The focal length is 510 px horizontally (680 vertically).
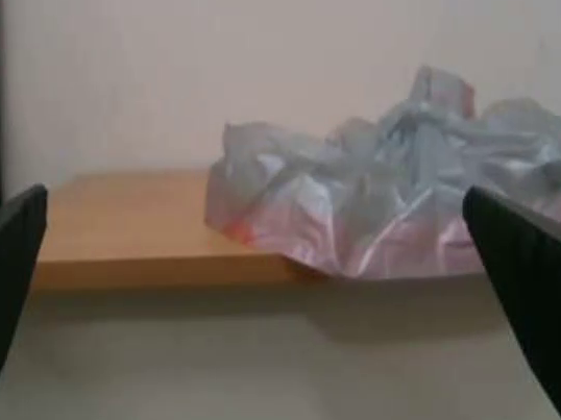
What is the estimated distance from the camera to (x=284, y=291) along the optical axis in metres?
0.300

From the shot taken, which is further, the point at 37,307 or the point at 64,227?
the point at 64,227

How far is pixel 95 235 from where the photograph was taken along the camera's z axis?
31.7 centimetres

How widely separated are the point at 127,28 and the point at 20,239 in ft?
1.696

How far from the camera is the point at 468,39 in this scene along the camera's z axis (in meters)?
0.640

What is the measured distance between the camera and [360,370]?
31.6 centimetres

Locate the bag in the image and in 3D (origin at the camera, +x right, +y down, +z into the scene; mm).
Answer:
(385, 192), at (55, -7, 286)

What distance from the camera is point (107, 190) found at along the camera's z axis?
0.473 meters

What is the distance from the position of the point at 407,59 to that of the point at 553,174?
1.159 ft

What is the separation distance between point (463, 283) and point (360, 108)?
1.108 feet

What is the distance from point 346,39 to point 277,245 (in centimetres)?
38.5

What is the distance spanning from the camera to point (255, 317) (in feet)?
0.985

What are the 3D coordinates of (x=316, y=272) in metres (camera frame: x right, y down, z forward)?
(0.018, 0.025, 0.280)

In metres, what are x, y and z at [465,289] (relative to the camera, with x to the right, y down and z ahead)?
(0.107, 0.035, 0.318)

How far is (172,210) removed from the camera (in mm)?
387

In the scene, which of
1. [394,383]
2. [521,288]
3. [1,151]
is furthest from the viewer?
[1,151]

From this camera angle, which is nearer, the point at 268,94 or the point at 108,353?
the point at 108,353

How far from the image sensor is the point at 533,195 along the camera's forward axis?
11.77 inches
